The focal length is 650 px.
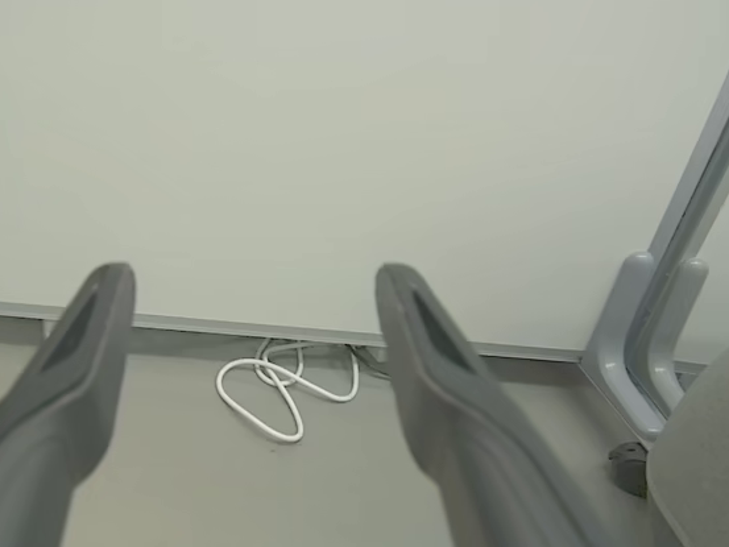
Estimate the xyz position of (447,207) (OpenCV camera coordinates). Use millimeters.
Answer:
(99, -80, 799)

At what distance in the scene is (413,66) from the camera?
700 millimetres

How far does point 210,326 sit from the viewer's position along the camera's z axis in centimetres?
83.0

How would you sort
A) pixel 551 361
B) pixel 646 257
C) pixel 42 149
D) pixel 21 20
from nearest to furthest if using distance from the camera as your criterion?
pixel 21 20 < pixel 42 149 < pixel 646 257 < pixel 551 361

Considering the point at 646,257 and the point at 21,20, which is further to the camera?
the point at 646,257

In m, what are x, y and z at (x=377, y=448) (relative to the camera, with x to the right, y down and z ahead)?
(0.015, 0.214, 0.808)

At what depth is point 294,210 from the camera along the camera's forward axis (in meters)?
0.765

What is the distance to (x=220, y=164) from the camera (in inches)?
28.30

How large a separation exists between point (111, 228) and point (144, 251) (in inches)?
1.88

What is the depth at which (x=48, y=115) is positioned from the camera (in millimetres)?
655

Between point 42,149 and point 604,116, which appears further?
point 604,116

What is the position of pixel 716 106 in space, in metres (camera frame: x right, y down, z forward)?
(0.405, -0.195, 0.788)

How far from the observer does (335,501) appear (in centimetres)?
72.5

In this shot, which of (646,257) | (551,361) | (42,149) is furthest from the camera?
(551,361)

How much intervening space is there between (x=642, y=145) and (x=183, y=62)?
540 mm

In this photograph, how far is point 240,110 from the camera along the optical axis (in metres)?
0.690

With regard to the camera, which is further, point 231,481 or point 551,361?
point 551,361

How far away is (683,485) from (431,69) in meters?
0.472

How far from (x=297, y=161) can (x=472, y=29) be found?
23.5cm

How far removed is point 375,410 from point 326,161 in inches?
13.28

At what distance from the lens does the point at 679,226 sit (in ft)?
2.858

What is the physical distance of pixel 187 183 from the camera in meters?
0.724

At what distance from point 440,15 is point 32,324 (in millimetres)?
665
